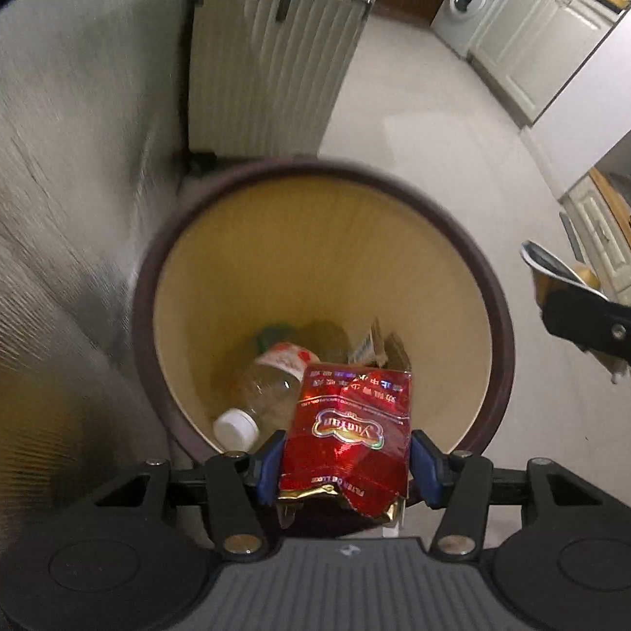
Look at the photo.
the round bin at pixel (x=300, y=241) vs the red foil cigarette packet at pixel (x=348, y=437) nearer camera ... red foil cigarette packet
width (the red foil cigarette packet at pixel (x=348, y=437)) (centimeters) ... 4.6
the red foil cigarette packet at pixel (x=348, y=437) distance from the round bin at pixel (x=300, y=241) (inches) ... 9.3
